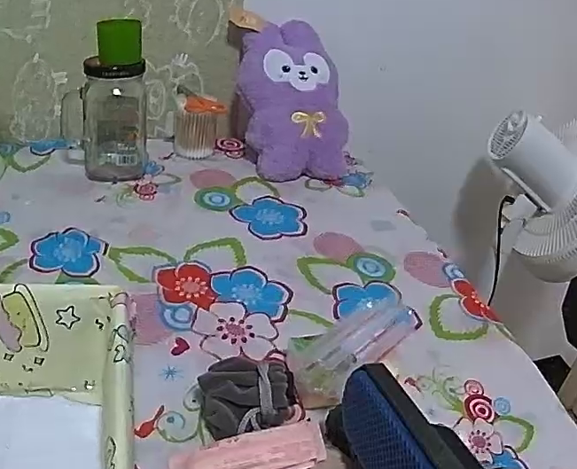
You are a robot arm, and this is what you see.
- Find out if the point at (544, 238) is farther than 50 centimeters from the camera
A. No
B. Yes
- B. Yes
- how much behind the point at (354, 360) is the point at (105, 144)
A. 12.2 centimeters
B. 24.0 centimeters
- B. 24.0 centimeters
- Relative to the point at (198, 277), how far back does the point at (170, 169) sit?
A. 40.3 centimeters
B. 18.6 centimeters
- B. 18.6 centimeters
